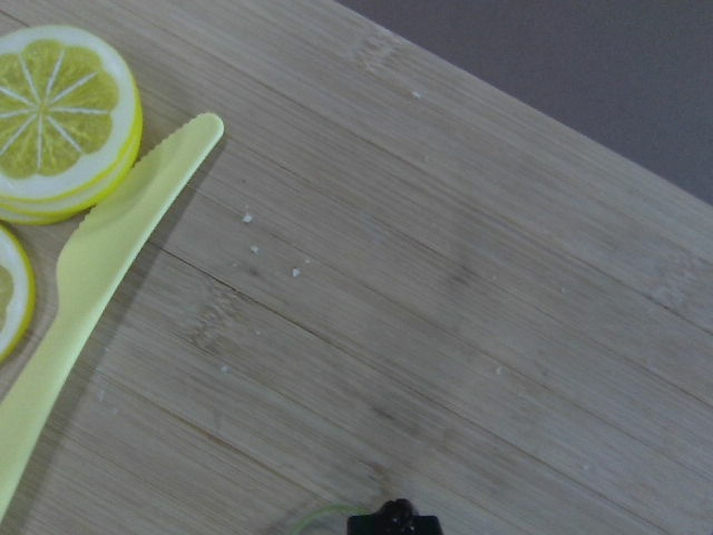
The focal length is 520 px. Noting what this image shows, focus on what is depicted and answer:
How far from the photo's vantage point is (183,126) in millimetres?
187

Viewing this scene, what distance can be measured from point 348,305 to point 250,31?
0.110 m

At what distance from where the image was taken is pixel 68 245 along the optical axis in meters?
0.179

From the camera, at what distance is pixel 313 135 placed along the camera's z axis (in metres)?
0.192

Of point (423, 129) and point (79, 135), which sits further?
point (423, 129)

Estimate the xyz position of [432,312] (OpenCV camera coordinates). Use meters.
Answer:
(0.027, 0.015, 0.186)

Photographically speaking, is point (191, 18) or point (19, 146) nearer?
point (19, 146)

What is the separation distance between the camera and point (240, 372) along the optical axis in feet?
0.592

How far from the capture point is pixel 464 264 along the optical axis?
0.188 meters

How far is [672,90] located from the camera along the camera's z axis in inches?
7.93

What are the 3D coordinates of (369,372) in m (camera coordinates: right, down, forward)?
(0.004, 0.036, 0.182)

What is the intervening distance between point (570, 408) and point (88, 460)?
0.168m

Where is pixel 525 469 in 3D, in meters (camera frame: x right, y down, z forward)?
(0.059, 0.070, 0.181)

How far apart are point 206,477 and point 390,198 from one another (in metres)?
0.116

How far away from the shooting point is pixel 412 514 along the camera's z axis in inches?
6.56

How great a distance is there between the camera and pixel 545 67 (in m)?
0.200

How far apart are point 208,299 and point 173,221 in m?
0.031

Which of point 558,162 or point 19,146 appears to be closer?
point 19,146

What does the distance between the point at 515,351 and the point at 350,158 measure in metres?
0.092

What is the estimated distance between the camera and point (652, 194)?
19.5 centimetres

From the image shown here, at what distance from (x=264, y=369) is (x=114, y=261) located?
0.063m
